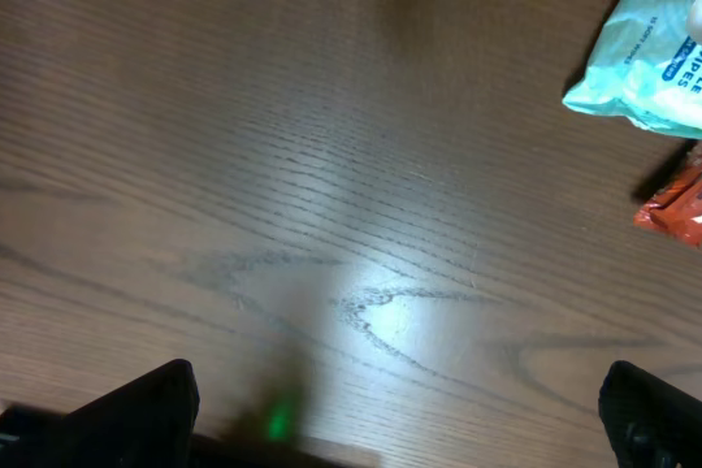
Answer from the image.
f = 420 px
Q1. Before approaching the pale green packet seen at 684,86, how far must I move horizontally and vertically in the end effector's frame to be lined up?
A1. 12.7 cm right, 5.0 cm up.

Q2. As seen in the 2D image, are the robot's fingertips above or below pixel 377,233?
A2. Below.

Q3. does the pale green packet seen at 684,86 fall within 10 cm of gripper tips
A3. No.

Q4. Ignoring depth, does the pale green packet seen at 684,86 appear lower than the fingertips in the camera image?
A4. No.

